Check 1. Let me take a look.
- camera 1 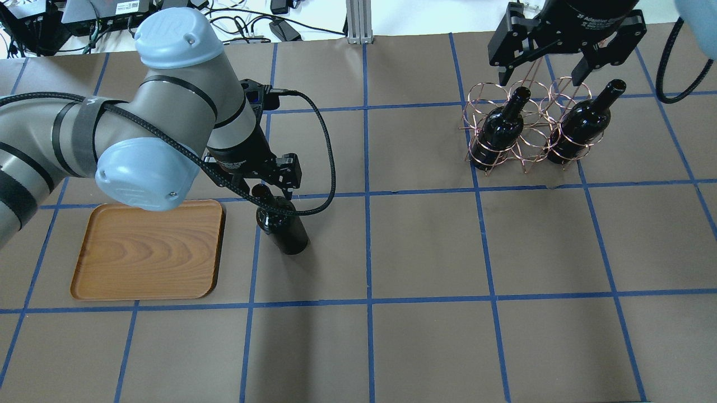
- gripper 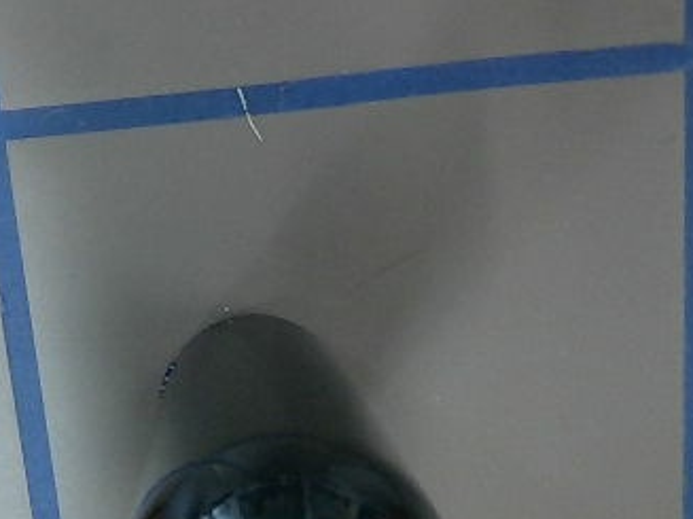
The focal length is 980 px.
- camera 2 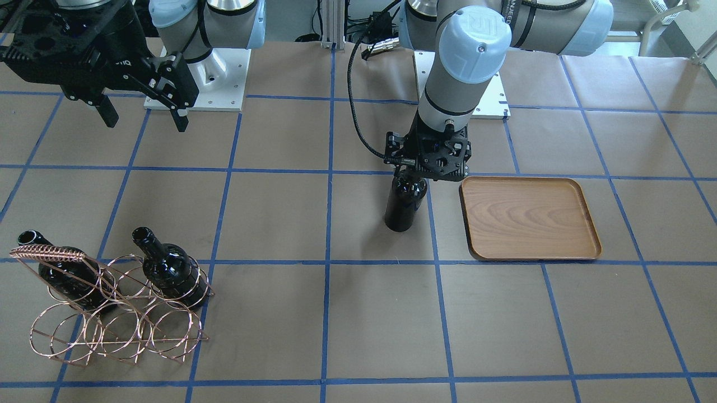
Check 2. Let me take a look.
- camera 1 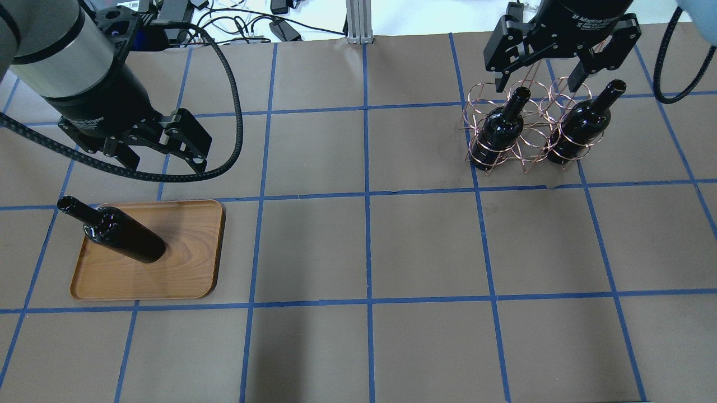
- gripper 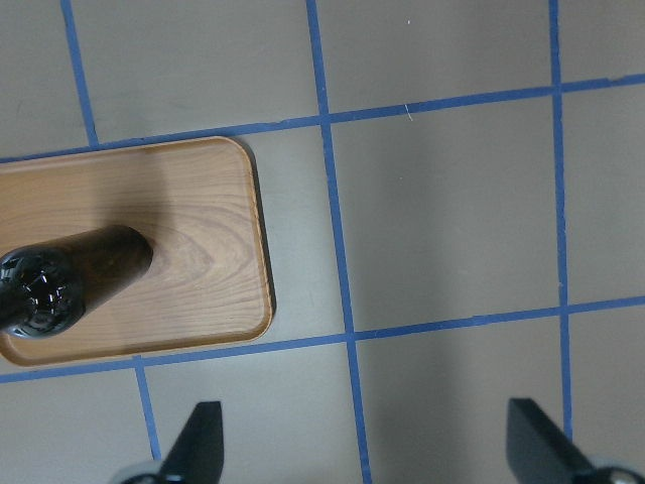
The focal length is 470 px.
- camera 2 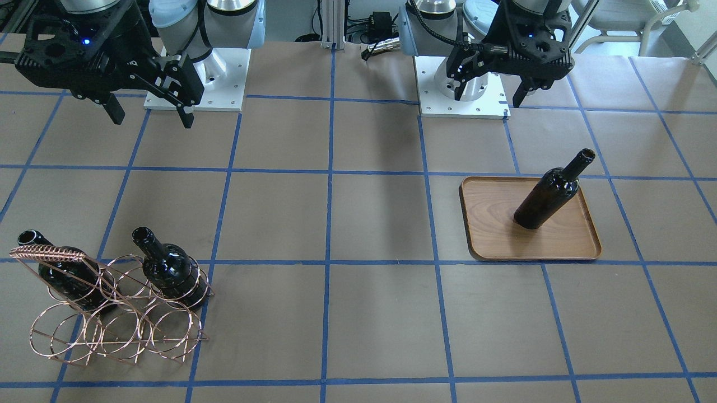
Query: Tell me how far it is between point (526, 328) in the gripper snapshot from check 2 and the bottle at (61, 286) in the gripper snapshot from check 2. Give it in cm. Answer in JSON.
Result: {"result_cm": 46.1}
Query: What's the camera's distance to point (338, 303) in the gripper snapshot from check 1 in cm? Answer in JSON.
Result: {"result_cm": 34.7}
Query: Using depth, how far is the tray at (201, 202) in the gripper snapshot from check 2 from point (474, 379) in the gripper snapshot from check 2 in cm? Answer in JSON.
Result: {"result_cm": 36.4}
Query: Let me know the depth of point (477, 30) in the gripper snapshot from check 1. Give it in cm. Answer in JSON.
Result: {"result_cm": 34.0}
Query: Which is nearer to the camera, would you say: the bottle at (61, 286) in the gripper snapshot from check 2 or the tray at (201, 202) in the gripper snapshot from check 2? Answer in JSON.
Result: {"result": "bottle"}
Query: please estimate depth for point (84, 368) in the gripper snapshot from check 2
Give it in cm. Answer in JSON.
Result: {"result_cm": 52.6}
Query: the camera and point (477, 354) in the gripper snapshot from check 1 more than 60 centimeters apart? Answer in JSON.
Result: {"result": false}
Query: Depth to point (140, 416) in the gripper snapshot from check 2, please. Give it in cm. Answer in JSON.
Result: {"result_cm": 53.7}
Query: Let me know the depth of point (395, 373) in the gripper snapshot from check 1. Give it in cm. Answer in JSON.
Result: {"result_cm": 35.3}
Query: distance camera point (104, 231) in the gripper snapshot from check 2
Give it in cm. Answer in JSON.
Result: {"result_cm": 45.8}
